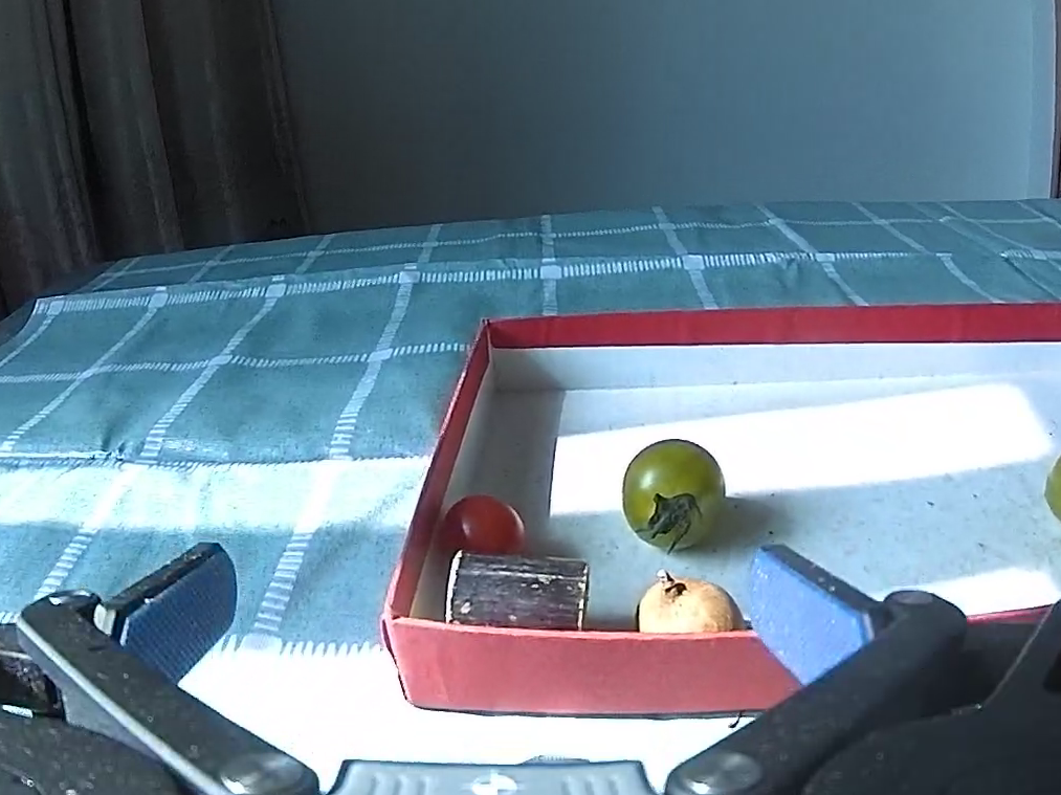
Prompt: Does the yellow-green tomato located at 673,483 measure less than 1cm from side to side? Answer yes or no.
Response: No

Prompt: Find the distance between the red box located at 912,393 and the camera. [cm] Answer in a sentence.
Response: It's roughly 30.7cm from the lens.

